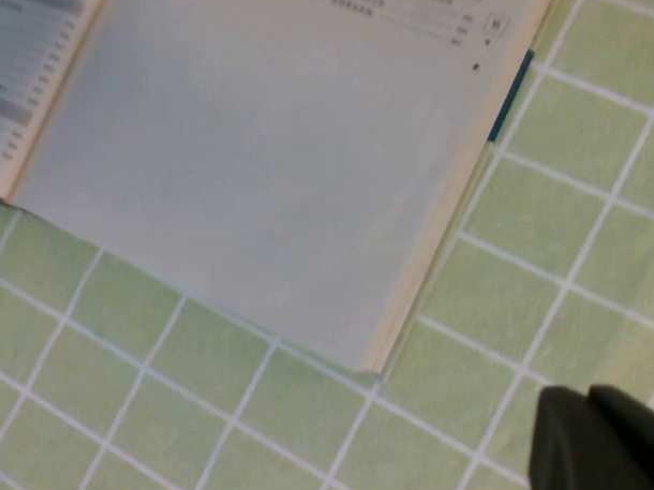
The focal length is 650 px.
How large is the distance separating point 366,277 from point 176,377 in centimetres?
10.1

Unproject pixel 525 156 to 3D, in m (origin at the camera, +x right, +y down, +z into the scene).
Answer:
(0.083, -0.037, 0.274)

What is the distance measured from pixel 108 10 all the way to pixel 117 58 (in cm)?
2.4

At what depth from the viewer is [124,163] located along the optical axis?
294 mm

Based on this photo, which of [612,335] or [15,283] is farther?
[15,283]

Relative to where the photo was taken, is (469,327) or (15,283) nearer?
(469,327)

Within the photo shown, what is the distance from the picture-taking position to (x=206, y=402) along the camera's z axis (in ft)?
0.952

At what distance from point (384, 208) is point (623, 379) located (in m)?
0.114

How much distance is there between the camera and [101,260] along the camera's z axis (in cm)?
31.1

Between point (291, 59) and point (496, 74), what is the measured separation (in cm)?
8.7

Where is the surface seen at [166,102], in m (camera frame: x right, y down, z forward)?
(-0.072, -0.064, 0.294)

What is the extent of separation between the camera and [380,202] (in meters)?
0.269

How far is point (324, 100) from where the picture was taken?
0.280 metres

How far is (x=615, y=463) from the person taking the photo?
0.293ft

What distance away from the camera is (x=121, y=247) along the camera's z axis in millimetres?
288

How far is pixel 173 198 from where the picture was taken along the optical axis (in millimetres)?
287

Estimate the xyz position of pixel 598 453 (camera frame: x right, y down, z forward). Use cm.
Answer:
(3.8, 2.9, 9.2)

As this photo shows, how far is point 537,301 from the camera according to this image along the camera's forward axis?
0.267 metres

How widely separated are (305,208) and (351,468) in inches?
4.40

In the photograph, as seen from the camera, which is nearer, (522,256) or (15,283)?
(522,256)

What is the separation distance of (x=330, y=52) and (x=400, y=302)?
112mm
